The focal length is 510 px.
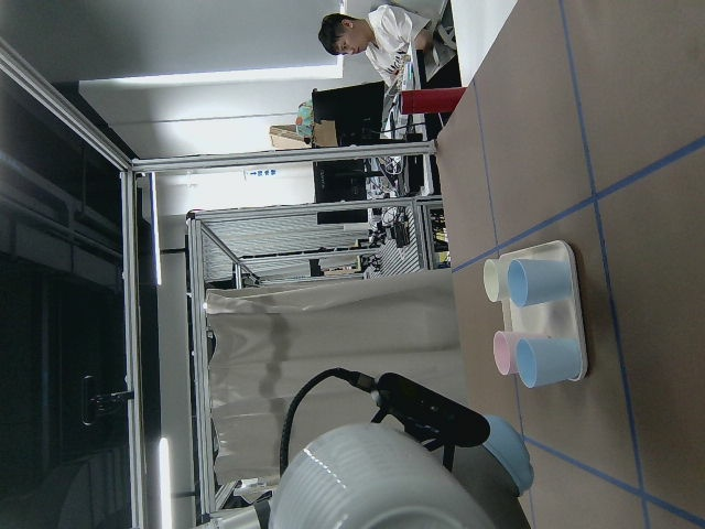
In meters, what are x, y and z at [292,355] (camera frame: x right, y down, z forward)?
(-0.245, 0.369, 2.030)

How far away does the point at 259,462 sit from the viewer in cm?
198.2

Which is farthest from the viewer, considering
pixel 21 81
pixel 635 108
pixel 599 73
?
pixel 21 81

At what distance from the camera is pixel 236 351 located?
6.641 feet

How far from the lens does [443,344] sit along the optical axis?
2.03 m

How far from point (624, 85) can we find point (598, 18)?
11.0cm

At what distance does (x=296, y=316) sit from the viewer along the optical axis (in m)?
2.04

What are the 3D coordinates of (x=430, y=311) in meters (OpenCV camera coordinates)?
(0.305, 0.194, 2.038)

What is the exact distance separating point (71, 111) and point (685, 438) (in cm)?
123.6

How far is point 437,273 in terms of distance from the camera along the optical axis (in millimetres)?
2042

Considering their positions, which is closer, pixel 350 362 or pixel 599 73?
pixel 599 73

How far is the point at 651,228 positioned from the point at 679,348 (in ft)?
0.46

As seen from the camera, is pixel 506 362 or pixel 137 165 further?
pixel 137 165

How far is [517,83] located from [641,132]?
15.09 inches

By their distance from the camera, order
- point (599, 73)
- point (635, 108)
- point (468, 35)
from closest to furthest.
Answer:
point (635, 108)
point (599, 73)
point (468, 35)

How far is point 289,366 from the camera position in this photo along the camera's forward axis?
2.02 metres

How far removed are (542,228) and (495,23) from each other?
2.167 feet

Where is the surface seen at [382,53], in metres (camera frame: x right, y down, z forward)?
(0.155, -1.124, 2.733)

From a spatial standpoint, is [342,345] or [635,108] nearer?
[635,108]

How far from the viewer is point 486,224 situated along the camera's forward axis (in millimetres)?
1166

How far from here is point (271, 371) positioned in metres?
2.01

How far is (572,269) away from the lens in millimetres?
773

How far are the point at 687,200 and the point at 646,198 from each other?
0.07 m
